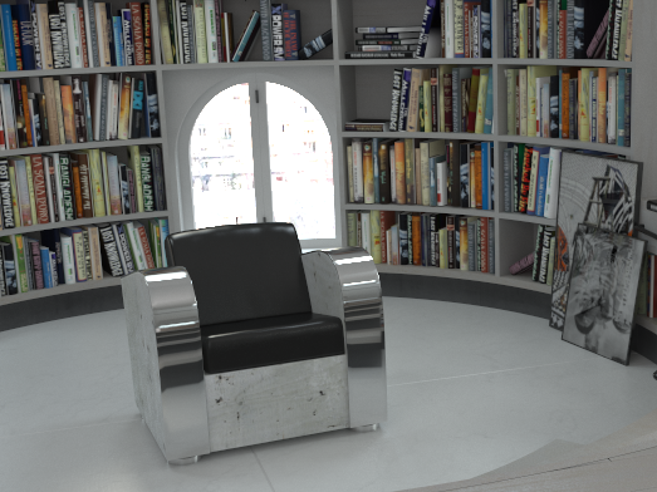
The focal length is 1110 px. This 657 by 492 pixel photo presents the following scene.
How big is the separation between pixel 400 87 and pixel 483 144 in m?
0.56

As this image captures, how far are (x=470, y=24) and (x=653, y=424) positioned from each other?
302cm

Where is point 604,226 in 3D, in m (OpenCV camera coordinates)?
(1.24, -0.09, 4.93)

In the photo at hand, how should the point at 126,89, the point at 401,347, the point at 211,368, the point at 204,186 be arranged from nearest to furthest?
the point at 211,368, the point at 401,347, the point at 126,89, the point at 204,186

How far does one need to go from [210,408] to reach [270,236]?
32.9 inches

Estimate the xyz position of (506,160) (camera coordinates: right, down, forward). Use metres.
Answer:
(0.90, -0.43, 5.56)

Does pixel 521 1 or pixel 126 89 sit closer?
pixel 521 1

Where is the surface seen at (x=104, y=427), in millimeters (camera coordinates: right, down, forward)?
(-848, 694, 4316)

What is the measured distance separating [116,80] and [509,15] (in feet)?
6.87

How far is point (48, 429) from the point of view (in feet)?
14.2

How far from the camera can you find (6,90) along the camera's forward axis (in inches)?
223

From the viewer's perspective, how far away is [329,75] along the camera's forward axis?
6.31 meters

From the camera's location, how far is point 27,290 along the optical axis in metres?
5.85

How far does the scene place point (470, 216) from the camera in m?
5.89

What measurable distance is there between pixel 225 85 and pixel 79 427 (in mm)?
2693

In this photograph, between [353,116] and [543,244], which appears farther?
[353,116]

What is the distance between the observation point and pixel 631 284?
470 cm

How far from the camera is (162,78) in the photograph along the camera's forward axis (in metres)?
6.31

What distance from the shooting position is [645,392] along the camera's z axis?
436 centimetres

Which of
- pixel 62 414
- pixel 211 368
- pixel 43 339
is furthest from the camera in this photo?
pixel 43 339

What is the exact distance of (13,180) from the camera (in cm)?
576

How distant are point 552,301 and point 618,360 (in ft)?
2.13

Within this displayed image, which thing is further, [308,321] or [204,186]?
[204,186]
